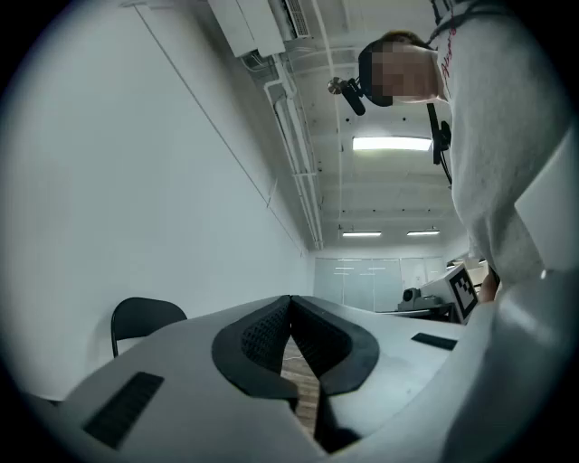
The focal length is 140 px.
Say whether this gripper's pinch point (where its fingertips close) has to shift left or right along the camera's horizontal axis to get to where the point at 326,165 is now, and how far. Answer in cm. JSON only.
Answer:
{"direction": "right", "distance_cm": 79.1}

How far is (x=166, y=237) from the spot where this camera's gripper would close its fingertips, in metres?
0.888

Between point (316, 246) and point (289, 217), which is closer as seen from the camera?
point (289, 217)

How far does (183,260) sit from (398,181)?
12.889ft

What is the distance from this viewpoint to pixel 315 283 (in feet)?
14.035

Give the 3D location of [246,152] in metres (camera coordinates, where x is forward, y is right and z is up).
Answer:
(1.372, -0.480, 0.881)

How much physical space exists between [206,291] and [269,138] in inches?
85.22

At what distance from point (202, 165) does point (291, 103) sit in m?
1.124

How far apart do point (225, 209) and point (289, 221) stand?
1.658 metres

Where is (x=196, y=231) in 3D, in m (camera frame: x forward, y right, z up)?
(0.841, -0.641, -0.002)

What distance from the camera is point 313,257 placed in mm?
4584

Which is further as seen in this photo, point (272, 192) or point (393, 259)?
point (393, 259)

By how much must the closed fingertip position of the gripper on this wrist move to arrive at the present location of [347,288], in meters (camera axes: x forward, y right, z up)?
(3.792, 1.820, -1.744)

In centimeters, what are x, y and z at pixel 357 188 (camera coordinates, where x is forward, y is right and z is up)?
(307.3, 168.0, 104.0)

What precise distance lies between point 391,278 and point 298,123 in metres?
4.693

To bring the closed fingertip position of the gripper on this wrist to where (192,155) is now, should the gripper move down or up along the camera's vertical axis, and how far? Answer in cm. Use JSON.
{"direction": "up", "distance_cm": 57.9}

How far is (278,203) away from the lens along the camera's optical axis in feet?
7.225

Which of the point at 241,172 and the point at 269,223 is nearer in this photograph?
the point at 241,172

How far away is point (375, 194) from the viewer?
311.3 cm

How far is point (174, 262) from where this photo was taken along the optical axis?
0.669 metres

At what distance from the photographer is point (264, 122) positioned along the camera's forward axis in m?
1.715

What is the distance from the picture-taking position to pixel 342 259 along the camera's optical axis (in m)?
4.338

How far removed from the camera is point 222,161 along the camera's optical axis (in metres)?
1.051

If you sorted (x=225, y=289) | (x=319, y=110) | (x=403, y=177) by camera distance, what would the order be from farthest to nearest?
(x=403, y=177) > (x=319, y=110) > (x=225, y=289)

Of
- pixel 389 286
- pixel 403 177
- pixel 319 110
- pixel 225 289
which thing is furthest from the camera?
pixel 389 286

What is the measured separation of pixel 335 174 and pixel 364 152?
2.667 feet

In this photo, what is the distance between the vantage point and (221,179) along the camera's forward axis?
3.467ft
